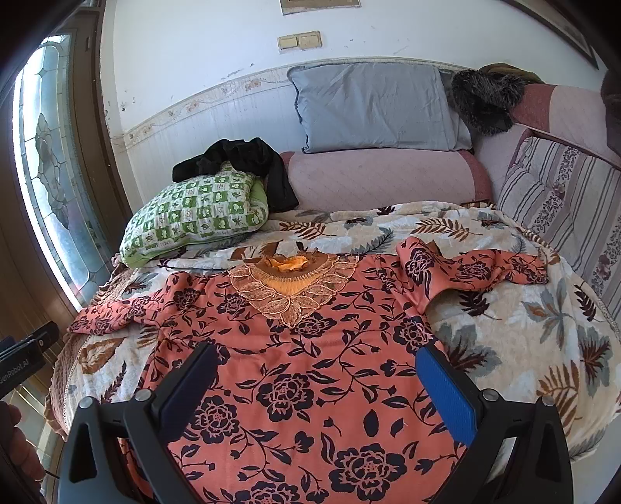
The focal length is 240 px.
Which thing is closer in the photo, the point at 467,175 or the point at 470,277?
the point at 470,277

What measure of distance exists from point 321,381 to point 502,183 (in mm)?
847

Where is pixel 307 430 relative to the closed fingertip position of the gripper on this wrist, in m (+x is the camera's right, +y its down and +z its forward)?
(-0.009, 0.147, 0.106)

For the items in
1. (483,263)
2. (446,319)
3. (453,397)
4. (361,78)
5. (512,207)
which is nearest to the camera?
(453,397)

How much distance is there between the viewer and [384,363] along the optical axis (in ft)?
0.98

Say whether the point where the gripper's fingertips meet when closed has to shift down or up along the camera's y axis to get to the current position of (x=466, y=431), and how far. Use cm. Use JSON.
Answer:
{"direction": "down", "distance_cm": 1.7}

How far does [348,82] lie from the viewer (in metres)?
0.64

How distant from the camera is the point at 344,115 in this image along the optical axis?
69.2 cm

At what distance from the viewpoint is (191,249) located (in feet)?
2.17

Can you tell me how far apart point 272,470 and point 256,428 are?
2.33 inches

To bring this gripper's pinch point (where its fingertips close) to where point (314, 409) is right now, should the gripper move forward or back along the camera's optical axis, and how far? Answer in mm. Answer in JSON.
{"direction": "forward", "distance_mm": 128}

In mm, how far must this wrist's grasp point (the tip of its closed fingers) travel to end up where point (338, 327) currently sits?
233

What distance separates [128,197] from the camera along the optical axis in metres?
0.96

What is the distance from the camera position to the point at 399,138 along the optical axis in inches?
27.63

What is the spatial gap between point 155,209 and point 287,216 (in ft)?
1.38

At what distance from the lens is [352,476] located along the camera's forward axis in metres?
0.18

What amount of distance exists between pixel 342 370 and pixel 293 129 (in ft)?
2.95

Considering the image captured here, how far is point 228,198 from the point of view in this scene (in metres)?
0.61

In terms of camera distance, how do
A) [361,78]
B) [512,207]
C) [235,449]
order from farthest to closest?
[361,78], [512,207], [235,449]

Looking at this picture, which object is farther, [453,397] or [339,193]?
[339,193]

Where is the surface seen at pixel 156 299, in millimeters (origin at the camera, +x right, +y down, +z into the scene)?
(-381, 63, 480)

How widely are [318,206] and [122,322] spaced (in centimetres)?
62.3

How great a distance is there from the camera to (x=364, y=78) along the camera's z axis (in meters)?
0.63

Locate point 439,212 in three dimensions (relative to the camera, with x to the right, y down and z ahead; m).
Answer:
(0.388, -0.190, 0.653)

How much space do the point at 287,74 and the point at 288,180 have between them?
47.4 centimetres

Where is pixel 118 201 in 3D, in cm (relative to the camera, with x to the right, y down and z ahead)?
(-104.0, -37.9, 90.2)

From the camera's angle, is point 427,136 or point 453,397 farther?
point 427,136
